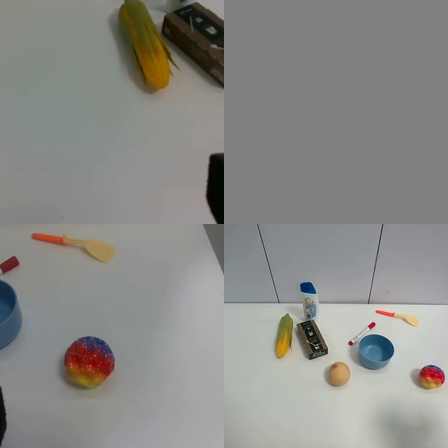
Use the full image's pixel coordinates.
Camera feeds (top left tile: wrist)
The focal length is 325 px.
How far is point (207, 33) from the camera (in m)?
0.52
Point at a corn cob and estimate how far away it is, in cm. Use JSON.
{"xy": [145, 46], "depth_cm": 50.9}
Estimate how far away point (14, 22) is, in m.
0.63
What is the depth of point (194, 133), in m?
0.46
